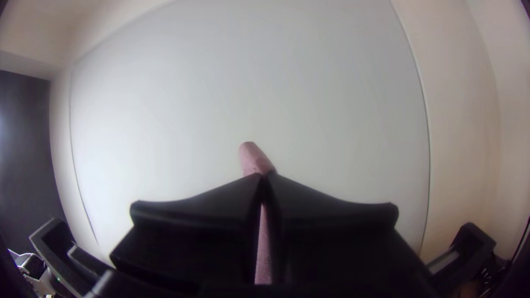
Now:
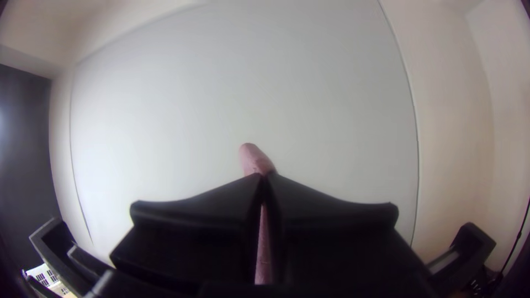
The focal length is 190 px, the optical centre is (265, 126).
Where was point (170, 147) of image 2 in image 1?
[172, 136]
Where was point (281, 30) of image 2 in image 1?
[283, 12]
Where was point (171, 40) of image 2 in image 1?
[170, 28]
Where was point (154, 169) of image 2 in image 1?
[157, 161]
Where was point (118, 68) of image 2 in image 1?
[116, 61]
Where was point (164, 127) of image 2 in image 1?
[166, 116]
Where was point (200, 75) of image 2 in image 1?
[201, 61]
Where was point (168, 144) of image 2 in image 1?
[169, 134]
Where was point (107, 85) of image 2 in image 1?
[106, 79]
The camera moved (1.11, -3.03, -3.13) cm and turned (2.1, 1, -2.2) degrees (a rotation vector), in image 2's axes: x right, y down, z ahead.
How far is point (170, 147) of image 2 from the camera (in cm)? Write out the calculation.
Match in image 1: (172, 136)
Lens distortion: too large to triangulate
Depth by eye: about 64.6 cm
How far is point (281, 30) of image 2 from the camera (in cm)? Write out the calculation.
Match in image 1: (283, 12)
Lens distortion: too large to triangulate
Depth by eye: about 64.2 cm
